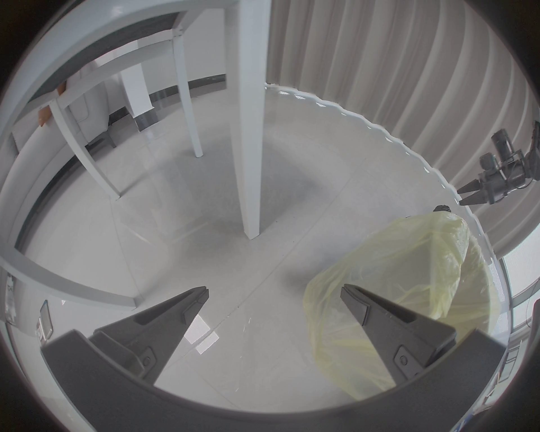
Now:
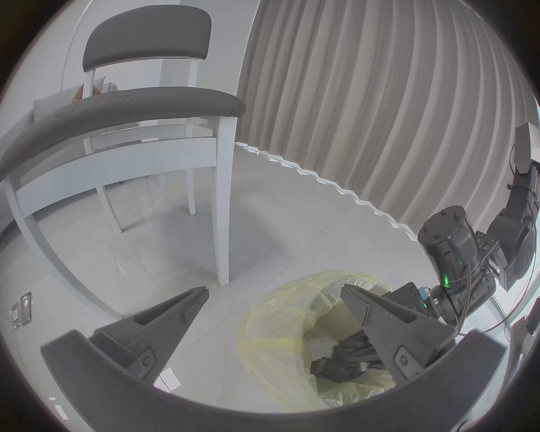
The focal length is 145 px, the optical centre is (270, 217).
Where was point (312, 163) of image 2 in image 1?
[334, 93]
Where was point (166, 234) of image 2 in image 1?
[171, 186]
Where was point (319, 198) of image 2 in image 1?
[348, 131]
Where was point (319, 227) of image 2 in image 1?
[355, 162]
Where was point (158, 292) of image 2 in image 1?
[172, 259]
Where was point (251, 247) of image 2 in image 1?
[280, 186]
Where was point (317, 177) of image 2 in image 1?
[340, 109]
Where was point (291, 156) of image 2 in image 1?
[306, 86]
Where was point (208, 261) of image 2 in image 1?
[229, 210]
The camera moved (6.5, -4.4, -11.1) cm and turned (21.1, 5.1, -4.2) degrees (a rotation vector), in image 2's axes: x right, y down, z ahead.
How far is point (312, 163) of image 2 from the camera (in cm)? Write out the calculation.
Match in image 1: (334, 93)
Lens distortion: too large to triangulate
Depth ≈ 137.6 cm
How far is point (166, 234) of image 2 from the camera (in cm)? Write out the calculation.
Match in image 1: (171, 186)
Lens distortion: too large to triangulate
Depth ≈ 50.1 cm
